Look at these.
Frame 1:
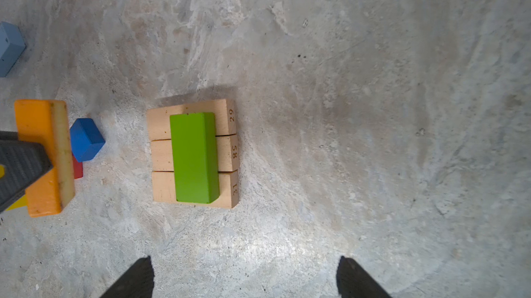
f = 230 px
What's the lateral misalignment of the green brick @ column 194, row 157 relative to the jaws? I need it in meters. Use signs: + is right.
-0.033

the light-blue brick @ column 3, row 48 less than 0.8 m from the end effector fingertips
yes

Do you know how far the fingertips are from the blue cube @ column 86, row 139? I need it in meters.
0.205

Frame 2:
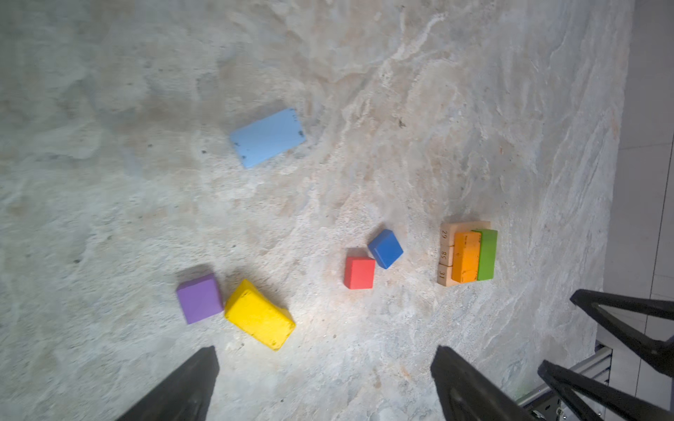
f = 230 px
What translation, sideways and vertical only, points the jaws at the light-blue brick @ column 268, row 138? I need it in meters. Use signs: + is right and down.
[-0.047, -0.059]

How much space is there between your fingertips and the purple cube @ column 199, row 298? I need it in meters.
0.146

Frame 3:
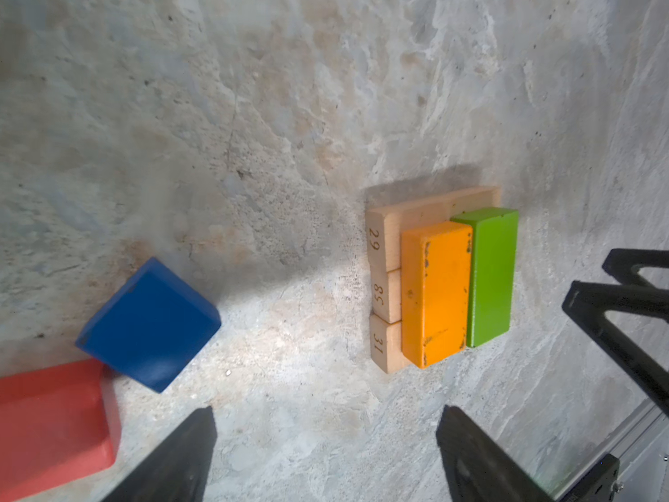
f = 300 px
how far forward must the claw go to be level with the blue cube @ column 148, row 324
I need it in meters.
0.014

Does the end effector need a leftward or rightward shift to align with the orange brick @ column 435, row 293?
right

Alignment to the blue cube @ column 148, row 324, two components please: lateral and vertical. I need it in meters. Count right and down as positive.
[-0.055, -0.026]

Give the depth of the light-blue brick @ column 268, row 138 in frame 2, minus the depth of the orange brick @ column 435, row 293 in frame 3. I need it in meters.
0.073

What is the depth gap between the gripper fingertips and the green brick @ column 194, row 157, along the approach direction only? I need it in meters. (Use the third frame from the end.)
0.078

